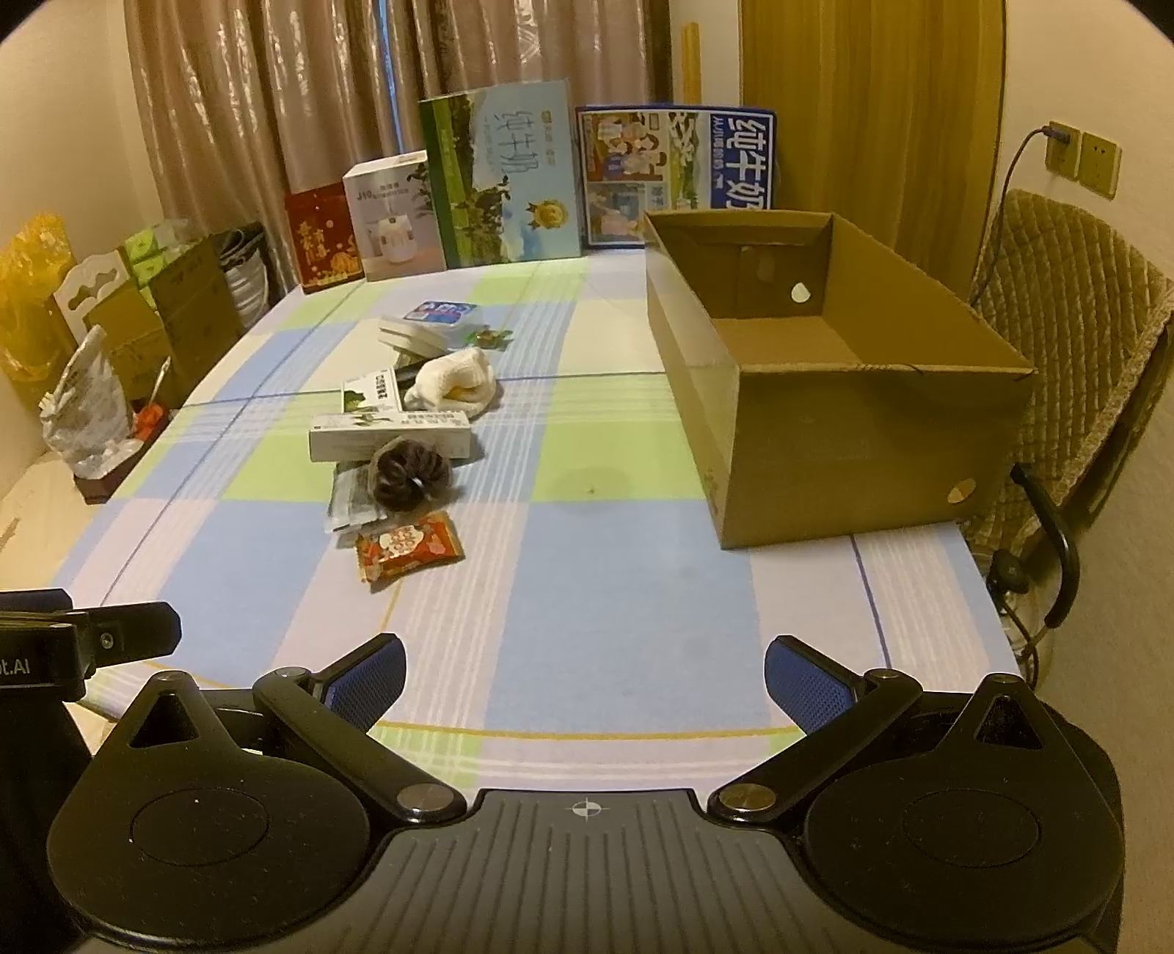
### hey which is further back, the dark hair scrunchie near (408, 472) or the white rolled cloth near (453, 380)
I'd go with the white rolled cloth.

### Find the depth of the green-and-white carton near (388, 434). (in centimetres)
It's about 38.6 centimetres away.

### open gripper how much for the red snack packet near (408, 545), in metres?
Approximately 0.032 metres.

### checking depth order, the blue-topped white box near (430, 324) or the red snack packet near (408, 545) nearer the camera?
Looks like the red snack packet.

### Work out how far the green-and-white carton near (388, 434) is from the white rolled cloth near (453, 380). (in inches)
Around 3.4 inches, point to point.

